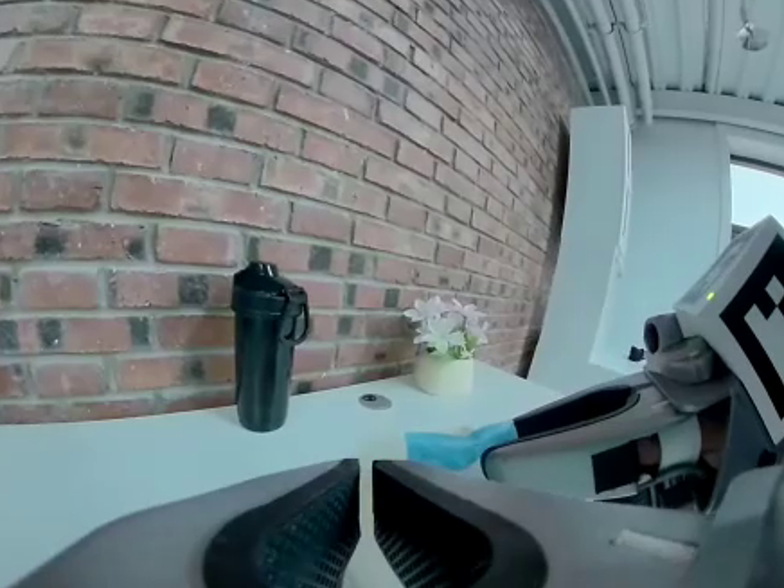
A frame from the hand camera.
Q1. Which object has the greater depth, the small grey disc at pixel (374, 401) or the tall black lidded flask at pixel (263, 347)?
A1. The small grey disc.

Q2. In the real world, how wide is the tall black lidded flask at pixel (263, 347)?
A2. Approximately 7.3 centimeters.

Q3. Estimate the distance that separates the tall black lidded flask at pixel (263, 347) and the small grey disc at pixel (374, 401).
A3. Approximately 23.7 centimeters.

